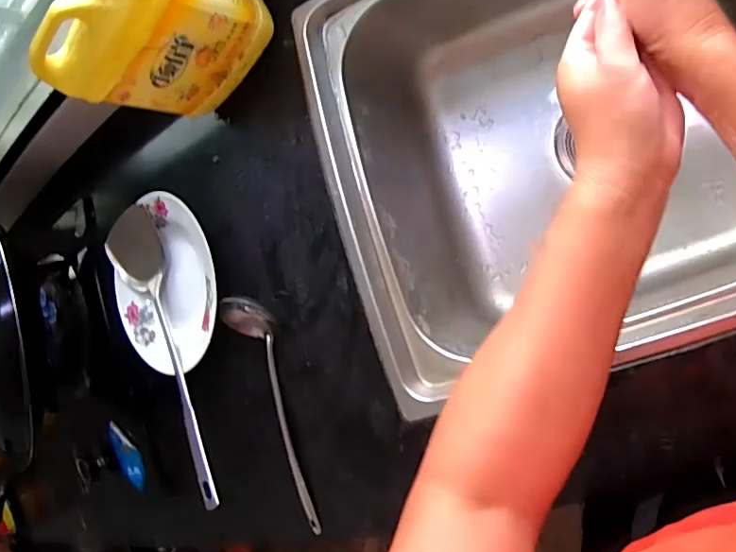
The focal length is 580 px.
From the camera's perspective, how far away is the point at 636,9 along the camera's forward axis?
260 mm

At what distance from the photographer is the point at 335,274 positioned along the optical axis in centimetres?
56.2

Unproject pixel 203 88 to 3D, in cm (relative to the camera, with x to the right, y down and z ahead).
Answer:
(-18.2, -18.6, 57.1)

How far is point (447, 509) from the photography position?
0.894ft

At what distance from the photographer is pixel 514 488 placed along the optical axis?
0.914 feet

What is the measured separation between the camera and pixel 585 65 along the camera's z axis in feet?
0.922

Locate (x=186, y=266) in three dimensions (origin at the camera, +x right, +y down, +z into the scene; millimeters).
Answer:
(-214, -10, 653)

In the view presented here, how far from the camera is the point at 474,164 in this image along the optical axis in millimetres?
682

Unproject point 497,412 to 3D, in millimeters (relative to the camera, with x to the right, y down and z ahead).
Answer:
(63, 69, 283)

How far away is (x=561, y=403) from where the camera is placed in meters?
0.282

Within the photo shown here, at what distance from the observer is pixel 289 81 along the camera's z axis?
0.577 meters

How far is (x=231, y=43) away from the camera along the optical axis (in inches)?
21.18
